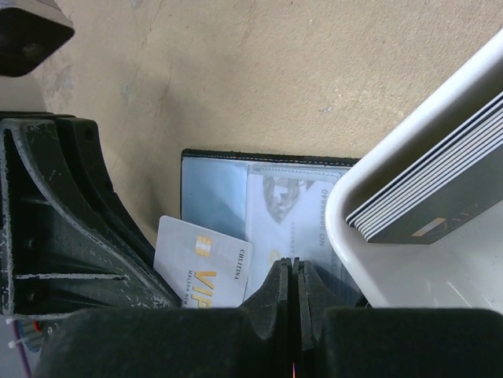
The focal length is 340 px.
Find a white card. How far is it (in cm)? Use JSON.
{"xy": [201, 257], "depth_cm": 18.7}
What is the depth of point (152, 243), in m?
0.260
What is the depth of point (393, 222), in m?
0.092
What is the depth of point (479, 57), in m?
0.076
